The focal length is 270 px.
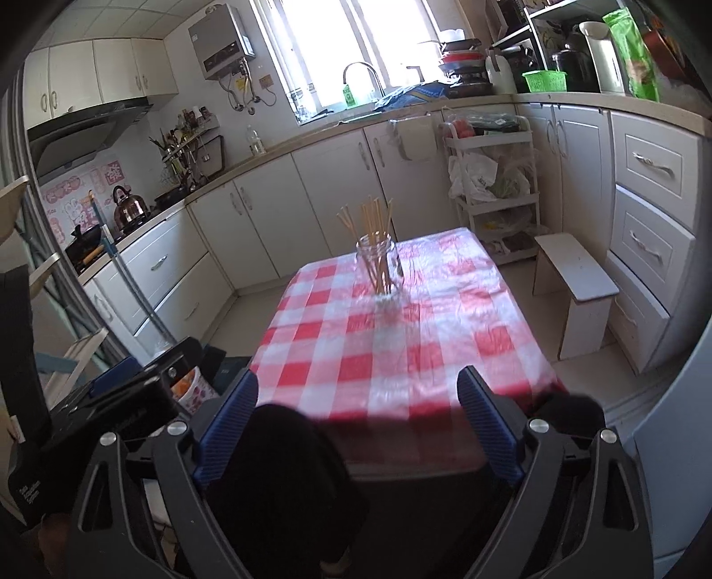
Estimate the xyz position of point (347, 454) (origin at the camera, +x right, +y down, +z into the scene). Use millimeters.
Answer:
(-17, 237, 371)

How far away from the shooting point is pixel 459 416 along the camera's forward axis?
0.999 feet

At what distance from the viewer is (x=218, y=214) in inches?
54.61

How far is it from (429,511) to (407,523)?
5.4cm

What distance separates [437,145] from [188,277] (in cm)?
142.9

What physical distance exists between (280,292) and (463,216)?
42.94 inches

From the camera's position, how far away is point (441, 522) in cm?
41.1

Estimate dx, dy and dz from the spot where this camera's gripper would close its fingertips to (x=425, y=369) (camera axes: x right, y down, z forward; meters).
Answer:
(0.095, 0.065, 0.248)

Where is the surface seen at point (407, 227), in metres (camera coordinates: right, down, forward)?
(0.244, -0.352, 1.307)

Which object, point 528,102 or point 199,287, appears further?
point 199,287

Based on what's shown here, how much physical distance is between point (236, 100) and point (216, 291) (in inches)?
52.05

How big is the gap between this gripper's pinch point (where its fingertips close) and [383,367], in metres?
0.292

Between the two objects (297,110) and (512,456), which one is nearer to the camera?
(512,456)

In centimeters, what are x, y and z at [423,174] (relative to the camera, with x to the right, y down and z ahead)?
(29.8, -56.5, 113.5)

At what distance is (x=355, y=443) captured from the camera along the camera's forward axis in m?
0.357

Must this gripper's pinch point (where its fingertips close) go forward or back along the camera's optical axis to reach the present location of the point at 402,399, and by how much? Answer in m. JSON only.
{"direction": "forward", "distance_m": 0.216}

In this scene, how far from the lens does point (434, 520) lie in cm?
41.8

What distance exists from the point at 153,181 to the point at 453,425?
7.793 ft

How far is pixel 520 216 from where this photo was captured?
1038 millimetres

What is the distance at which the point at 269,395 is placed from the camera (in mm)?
415

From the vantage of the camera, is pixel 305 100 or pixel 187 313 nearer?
pixel 187 313

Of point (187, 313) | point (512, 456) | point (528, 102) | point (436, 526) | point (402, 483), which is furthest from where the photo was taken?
point (187, 313)

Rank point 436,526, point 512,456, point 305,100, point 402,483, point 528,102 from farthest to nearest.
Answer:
point 305,100, point 528,102, point 402,483, point 436,526, point 512,456

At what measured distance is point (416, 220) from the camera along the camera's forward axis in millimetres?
1274

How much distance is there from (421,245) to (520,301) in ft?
1.881

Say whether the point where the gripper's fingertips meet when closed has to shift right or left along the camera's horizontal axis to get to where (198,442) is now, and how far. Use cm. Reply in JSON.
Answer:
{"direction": "left", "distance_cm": 5.0}

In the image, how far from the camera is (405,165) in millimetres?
1126
